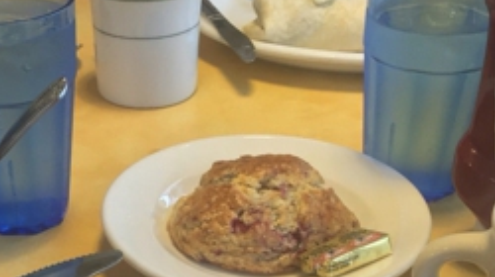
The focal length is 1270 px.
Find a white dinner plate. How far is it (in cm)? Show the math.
Position in the image: (337, 171)
Edge pixels: (103, 210), (428, 222)
Span in the image = √((428 − 103)² + (222 − 210)²) = 325 px
Physical span ≈ 16.3 cm
Distance from the camera = focal length × physical span / span in the image = 1270 × 16.3 / 325 = 63.7 cm
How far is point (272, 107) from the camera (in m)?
0.768
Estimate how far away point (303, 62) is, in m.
0.783
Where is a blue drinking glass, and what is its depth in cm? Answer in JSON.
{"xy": [4, 82], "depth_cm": 62.7}
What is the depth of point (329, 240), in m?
0.607
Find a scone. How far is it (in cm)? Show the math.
Position in the image: (258, 214)
Edge pixels: (169, 226), (343, 204)
Span in the image = √((343 − 169)² + (226 − 204)²) = 175 px
Physical span ≈ 8.4 cm
Distance from the camera = focal length × physical span / span in the image = 1270 × 8.4 / 175 = 61.0 cm
